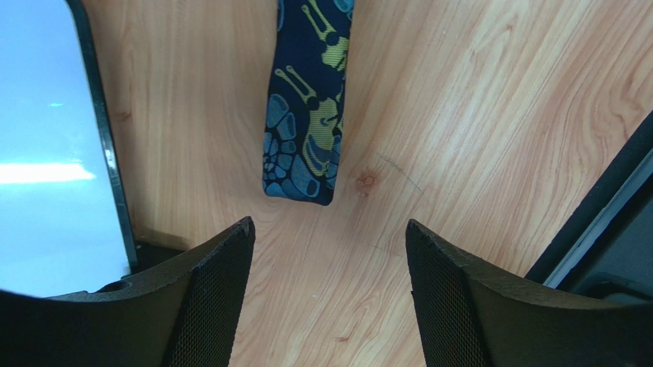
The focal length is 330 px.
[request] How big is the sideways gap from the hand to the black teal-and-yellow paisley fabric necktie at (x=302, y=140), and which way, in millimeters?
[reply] 13 millimeters left
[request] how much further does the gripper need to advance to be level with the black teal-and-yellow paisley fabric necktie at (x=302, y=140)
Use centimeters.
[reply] approx. 3.7 centimeters
